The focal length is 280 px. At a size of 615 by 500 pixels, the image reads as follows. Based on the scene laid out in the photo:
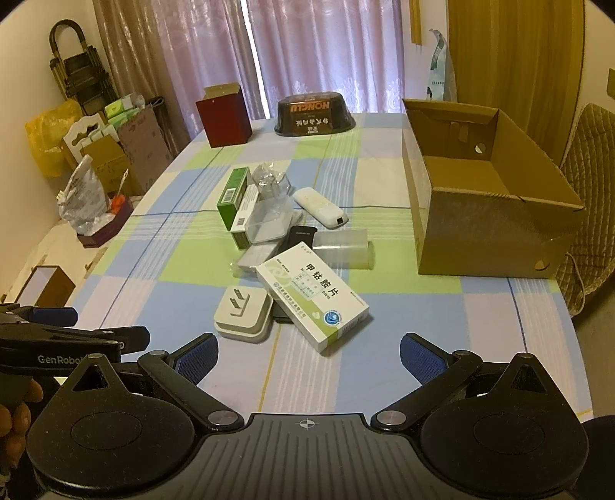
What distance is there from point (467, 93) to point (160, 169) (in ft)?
4.735

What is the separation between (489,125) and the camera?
1.458 ft

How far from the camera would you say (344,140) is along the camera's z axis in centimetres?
62.8

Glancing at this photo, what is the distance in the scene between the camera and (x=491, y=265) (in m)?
0.309

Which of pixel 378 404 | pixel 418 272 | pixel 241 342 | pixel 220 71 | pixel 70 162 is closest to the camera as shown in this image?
pixel 378 404

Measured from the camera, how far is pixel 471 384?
7.3 cm

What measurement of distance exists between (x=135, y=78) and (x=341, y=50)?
137.5cm

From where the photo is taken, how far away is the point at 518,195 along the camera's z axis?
0.396 metres

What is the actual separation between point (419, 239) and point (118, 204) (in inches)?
47.34

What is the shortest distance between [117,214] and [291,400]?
43.76 inches

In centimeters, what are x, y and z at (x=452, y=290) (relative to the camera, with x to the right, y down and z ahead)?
(18.1, 3.0, 32.6)

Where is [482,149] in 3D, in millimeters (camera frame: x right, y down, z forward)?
(375, -249, 494)

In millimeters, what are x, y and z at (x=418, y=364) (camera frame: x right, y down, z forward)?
(45, 39, 105)

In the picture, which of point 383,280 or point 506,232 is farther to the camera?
point 383,280

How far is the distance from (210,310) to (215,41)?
1623mm

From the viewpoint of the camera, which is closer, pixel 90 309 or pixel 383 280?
pixel 383 280

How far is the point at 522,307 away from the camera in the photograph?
288mm

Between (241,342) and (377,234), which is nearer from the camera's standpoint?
(241,342)

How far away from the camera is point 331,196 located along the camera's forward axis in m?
0.487

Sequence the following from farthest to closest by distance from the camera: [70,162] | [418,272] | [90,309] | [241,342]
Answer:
1. [70,162]
2. [90,309]
3. [418,272]
4. [241,342]

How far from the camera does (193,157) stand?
2.280 feet

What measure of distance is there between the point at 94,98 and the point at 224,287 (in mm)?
2001

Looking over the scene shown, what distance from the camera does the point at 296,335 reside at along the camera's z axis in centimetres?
31.9
